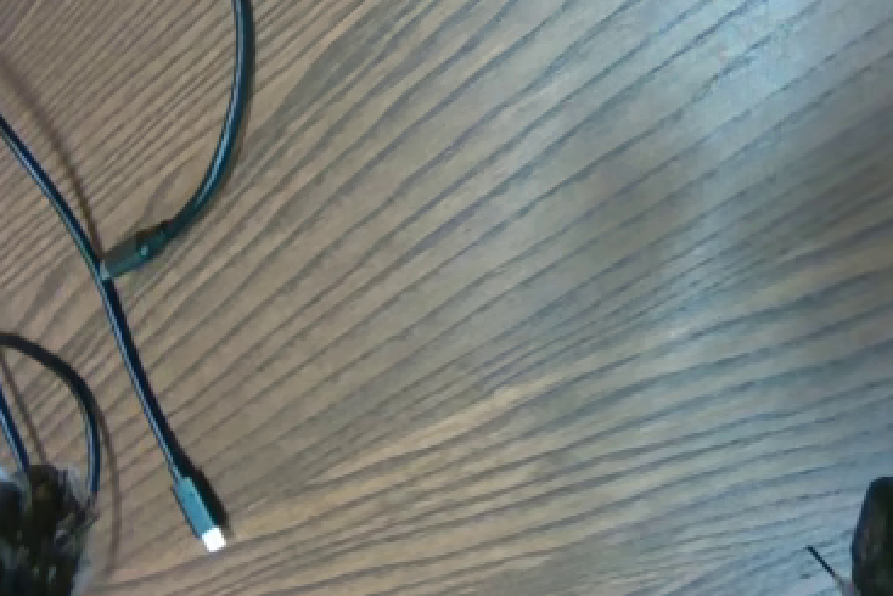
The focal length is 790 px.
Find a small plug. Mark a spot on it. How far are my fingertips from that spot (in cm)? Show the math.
Where the fingertips would meet: at (475, 515), depth ≈ 9.5 cm
Small plug: at (200, 507), depth ≈ 30.2 cm
Ahead = object depth − fingertip depth = 30.2 − 9.5 = 20.7 cm
Right of the fingertips ≈ -10.6 cm
Down from the fingertips ≈ 7.3 cm
Distance = √(ahead² + right² + down²) = √(20.7² + (-10.6)² + 7.3²) = 24.4 cm
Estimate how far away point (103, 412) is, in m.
0.318
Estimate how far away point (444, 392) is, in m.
0.253
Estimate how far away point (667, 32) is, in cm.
20.6
